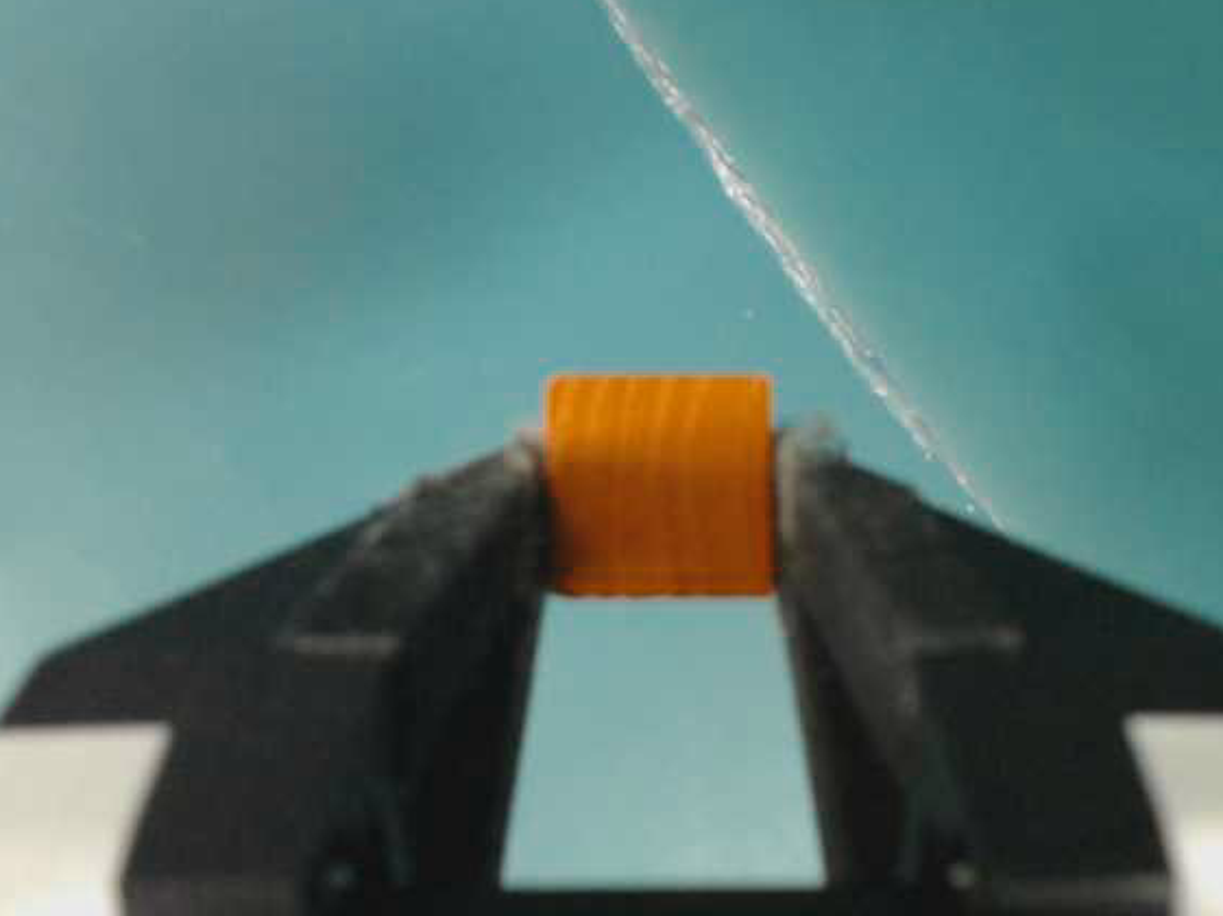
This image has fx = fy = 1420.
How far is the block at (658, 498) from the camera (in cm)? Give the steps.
Real size ≈ 2.3 cm
Edge pixels: (658, 376), (658, 596)
Apparent size = 596 − 376 = 220 px
Distance = focal length × real size ÷ apparent size = 1420 × 2.3 ÷ 220 = 14.8 cm
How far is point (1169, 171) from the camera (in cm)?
31.5
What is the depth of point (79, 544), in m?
0.31
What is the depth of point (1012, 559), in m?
0.10
